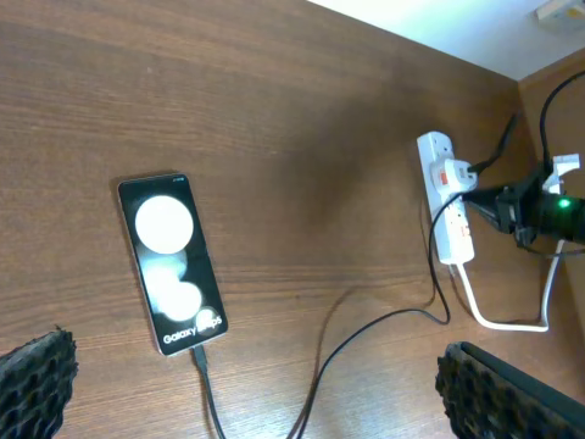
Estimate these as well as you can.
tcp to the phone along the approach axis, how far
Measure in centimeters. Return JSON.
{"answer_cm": 24.0}
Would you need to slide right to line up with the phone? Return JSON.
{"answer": false}
